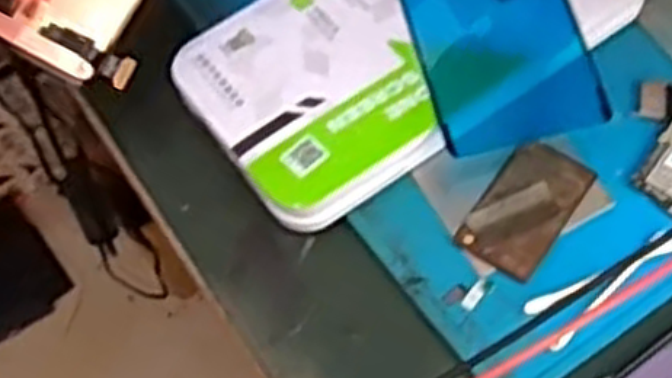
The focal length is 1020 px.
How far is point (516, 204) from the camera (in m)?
0.431
